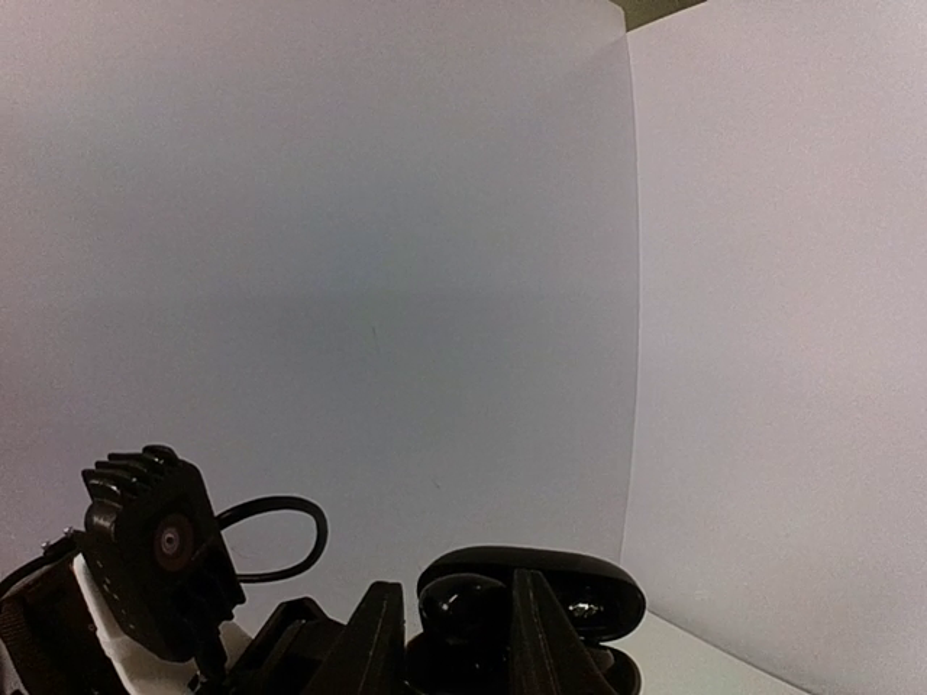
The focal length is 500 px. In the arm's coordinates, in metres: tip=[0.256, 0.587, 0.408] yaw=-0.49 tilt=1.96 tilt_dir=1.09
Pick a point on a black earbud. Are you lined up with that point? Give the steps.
Black earbud: pixel (467, 616)
Going straight down, the gripper lands at: (449, 602)
Error right in the image ≈ 0.004 m
Error up in the image ≈ -0.003 m
Image right, in the arm's axes = (cos(yaw), sin(yaw)) = (cos(-0.49), sin(-0.49)) = (0.882, -0.471)
Image up, in the arm's axes = (-sin(yaw), cos(yaw)) = (0.471, 0.882)
Move = error right · image right + error up · image up = 0.004 · (0.882, -0.471) + (-0.003) · (0.471, 0.882) = (0.002, -0.005) m
Goal = tip + move = (0.256, 0.587) + (0.002, -0.005) = (0.258, 0.582) m
Distance to move = √(0.002² + (-0.005)²) = 0.005 m
Lined up (within 0.02 m)? 0.005 < 0.02, so yes
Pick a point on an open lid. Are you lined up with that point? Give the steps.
Open lid: pixel (587, 587)
Going straight down, the gripper lands at: (449, 602)
Error right in the image ≈ 0.030 m
Error up in the image ≈ 0.005 m
Image right, in the arm's axes = (cos(yaw), sin(yaw)) = (cos(-0.49), sin(-0.49)) = (0.882, -0.471)
Image up, in the arm's axes = (-sin(yaw), cos(yaw)) = (0.471, 0.882)
Move = error right · image right + error up · image up = 0.030 · (0.882, -0.471) + 0.005 · (0.471, 0.882) = (0.029, -0.010) m
Goal = tip + move = (0.256, 0.587) + (0.029, -0.010) = (0.285, 0.577) m
Distance to move = √(0.029² + (-0.010)²) = 0.031 m
Lined up (within 0.02 m)? 0.031 ≥ 0.02, so no
